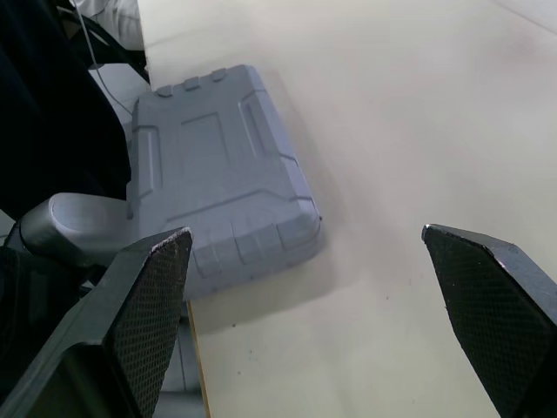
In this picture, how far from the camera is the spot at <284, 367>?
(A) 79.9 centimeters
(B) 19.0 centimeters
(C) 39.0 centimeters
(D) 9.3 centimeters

(B)

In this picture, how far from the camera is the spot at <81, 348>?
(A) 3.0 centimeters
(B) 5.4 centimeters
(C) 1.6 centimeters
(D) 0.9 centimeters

(B)

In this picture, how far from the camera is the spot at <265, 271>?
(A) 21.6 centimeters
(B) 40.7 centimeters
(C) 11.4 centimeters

(A)

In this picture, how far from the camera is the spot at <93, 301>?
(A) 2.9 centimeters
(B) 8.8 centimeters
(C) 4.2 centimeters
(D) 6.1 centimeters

(D)

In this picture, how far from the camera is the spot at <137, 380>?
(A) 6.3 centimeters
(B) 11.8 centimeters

(A)

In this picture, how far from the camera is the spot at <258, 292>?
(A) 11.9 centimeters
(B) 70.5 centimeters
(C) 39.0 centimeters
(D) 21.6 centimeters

(D)

